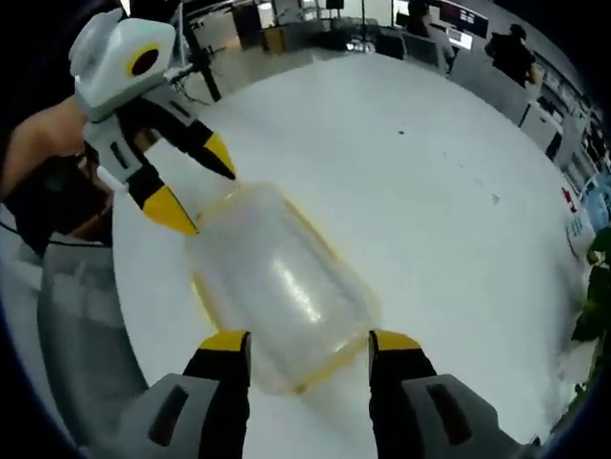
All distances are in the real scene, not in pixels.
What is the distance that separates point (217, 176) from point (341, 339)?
302mm

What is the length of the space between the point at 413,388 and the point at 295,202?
0.243 meters

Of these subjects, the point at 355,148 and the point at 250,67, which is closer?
the point at 355,148

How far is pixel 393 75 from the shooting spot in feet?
1.596

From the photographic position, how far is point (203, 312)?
0.687ft

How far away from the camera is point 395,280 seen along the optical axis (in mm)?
202

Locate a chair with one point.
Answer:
(85, 326)

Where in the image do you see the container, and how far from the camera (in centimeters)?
(278, 283), 21.8 centimeters

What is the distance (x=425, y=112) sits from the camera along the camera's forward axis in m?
0.358

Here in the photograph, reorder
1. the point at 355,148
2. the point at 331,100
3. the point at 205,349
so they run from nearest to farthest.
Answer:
the point at 205,349, the point at 355,148, the point at 331,100

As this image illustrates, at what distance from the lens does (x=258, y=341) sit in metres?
0.189

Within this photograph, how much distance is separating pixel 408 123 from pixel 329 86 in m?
0.248

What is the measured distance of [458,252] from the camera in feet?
0.668

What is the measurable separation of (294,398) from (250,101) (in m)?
0.609

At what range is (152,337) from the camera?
7.71 inches

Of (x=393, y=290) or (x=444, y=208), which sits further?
(x=444, y=208)

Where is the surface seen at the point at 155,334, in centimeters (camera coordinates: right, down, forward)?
(-21.1, 14.4, 19.8)

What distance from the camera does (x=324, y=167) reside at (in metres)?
0.291

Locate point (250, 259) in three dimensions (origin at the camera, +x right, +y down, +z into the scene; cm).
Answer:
(-6.6, 3.5, 23.5)
